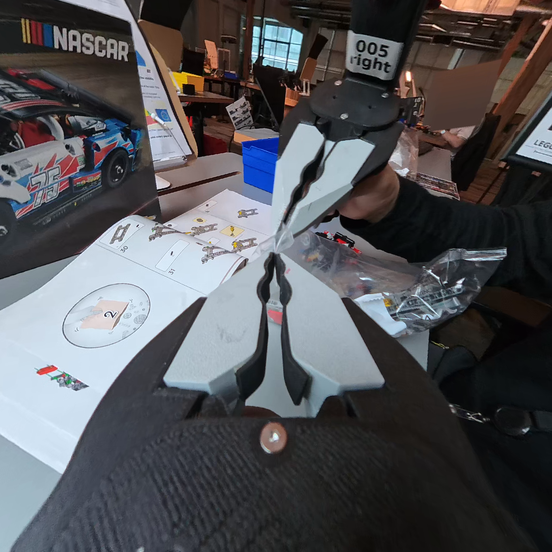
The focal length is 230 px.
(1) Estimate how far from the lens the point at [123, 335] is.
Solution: Depth: 24.8 centimeters.
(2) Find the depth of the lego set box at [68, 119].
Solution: 26.4 centimeters from the camera.
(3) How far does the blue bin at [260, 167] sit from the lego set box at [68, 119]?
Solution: ~41.1 centimeters
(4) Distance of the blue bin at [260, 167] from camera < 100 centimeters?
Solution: yes
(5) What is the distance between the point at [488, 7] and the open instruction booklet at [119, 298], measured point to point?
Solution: Just about 806.1 centimeters.
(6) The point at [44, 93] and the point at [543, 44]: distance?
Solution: Close to 419.4 centimeters.
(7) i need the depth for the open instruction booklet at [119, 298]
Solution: 27.7 centimeters, roughly.
